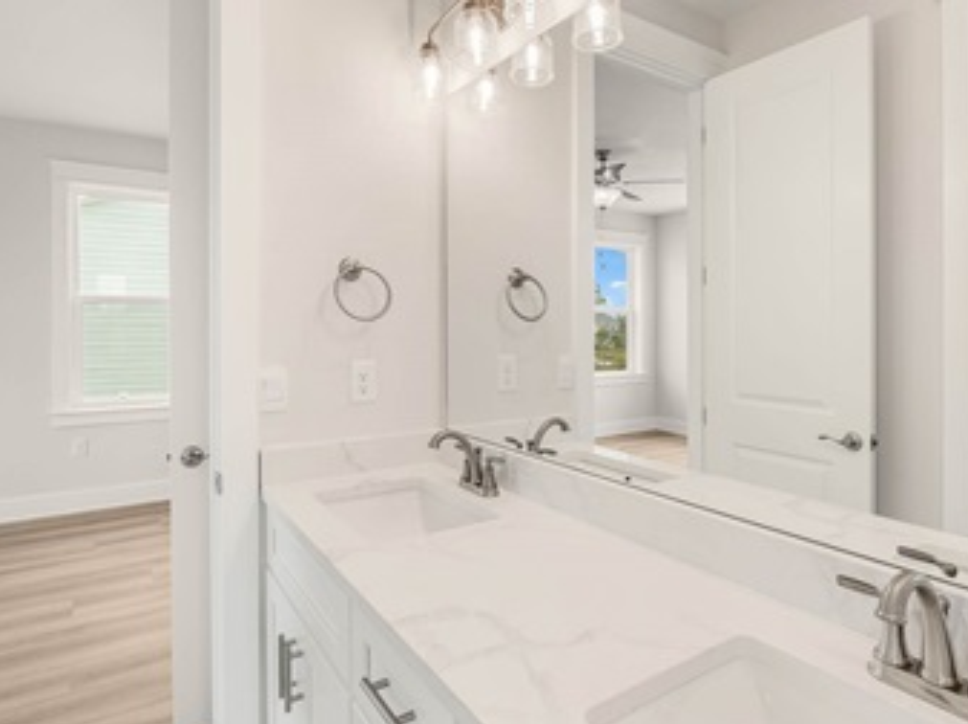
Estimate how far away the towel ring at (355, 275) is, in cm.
187.3
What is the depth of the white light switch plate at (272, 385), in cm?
177.7
